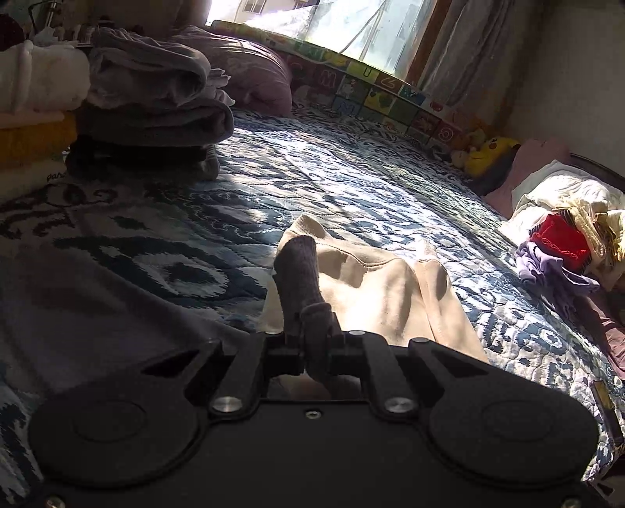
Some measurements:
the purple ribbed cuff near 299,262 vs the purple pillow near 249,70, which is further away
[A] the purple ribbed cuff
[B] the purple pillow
B
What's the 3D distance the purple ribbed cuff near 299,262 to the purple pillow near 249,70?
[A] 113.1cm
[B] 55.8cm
A
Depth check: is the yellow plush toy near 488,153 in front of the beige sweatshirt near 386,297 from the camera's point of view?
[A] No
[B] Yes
A
